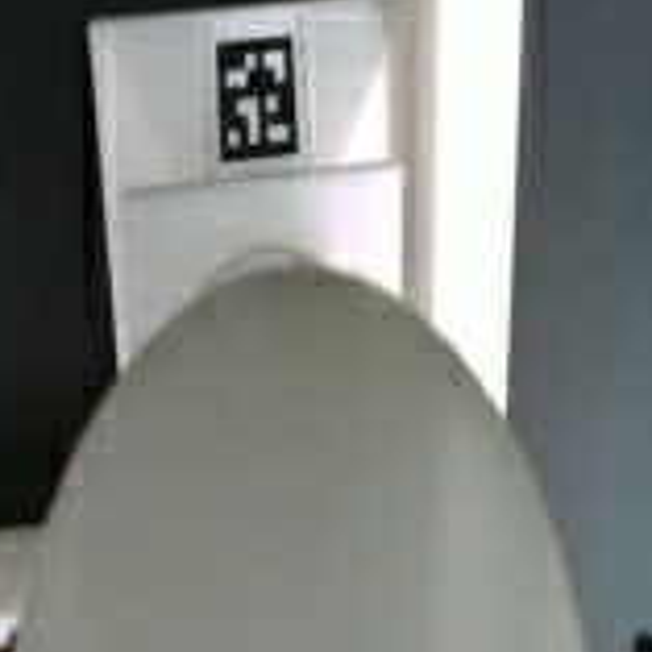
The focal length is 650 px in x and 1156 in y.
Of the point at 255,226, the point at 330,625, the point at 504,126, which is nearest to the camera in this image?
the point at 330,625

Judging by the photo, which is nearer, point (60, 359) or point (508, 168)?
point (508, 168)

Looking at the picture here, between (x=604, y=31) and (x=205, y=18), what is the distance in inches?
4.50

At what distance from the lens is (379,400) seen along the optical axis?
67mm

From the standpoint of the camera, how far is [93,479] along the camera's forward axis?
0.066 metres

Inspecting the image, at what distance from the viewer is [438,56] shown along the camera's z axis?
0.160 meters

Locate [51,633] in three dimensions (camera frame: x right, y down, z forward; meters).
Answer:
(-0.028, 0.017, 0.065)

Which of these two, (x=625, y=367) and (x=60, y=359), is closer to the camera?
(x=60, y=359)

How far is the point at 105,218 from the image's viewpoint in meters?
0.187

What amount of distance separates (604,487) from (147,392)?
0.193 metres

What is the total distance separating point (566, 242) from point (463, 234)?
0.054 meters

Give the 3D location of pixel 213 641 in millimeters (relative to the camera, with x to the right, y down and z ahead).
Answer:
(-11, 18, 65)

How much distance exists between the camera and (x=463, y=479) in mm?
66

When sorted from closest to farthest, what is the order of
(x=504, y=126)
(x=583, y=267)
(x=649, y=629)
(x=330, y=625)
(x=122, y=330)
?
(x=330, y=625), (x=504, y=126), (x=122, y=330), (x=583, y=267), (x=649, y=629)

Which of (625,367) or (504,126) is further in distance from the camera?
(625,367)

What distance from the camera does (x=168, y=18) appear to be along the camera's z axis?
17.0cm

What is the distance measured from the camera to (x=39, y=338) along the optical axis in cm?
19.0

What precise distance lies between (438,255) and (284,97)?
4.6 centimetres

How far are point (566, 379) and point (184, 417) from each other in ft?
0.568

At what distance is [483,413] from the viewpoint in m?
0.067

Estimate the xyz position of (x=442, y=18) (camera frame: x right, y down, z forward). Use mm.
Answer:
(27, -41, 158)

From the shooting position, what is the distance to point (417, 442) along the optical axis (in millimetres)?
67
